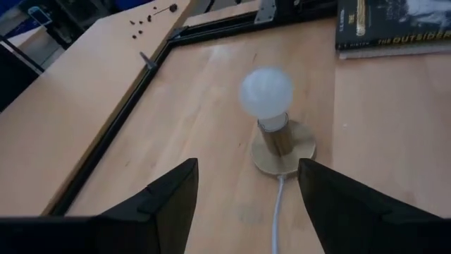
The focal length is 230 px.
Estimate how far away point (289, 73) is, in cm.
46.9
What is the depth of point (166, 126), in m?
0.50
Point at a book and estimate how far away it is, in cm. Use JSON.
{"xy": [394, 26], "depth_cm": 39.0}
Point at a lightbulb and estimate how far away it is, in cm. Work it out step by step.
Pixel: (266, 94)
Edges: (239, 99), (292, 99)
Size in the image = 292 - 239 = 53 px
Physical size ~ 5.7 cm
Depth = focal length * physical size / size in the image = 230 * 5.7 / 53 = 24.7 cm
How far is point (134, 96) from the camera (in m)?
0.61
